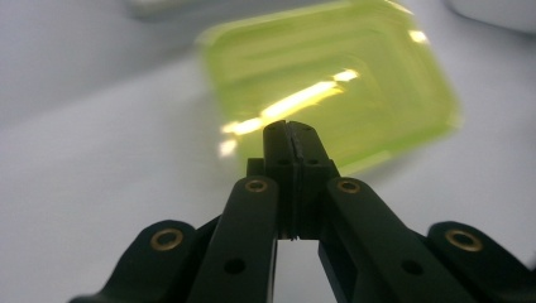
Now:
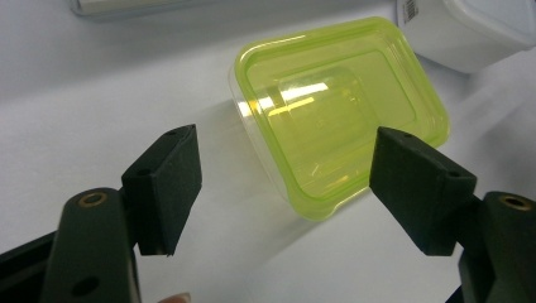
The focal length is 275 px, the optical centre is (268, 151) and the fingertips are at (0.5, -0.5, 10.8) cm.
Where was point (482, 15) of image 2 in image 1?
out of view
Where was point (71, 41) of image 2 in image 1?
[132, 40]
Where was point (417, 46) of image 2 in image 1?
[467, 9]
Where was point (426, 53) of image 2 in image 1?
[478, 15]
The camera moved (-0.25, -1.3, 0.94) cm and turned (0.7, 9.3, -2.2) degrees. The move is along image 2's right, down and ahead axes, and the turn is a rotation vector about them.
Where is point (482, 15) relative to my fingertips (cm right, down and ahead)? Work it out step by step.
Match in image 1: out of view, so can't triangulate
Depth by eye: about 23.7 cm
Right of the camera: about 18.6 cm
Down from the camera: about -11.9 cm
From the fingertips = (right, down, depth) - fingertips = (18.6, -11.9, 23.7) - (0.5, -0.5, 10.8) = (18.1, -11.4, 12.9) cm
Between the fingers? no
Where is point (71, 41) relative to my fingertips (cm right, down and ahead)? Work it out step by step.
Match in image 1: (132, 40)
Lens distortion: small, but the shift is too small to rely on once the turn is undone
Depth by eye: about 17.7 cm
Right of the camera: about -12.8 cm
Down from the camera: about -7.2 cm
From the fingertips = (right, down, depth) - fingertips = (-12.8, -7.2, 17.7) - (0.5, -0.5, 10.8) = (-13.3, -6.7, 6.9) cm
Between the fingers? no
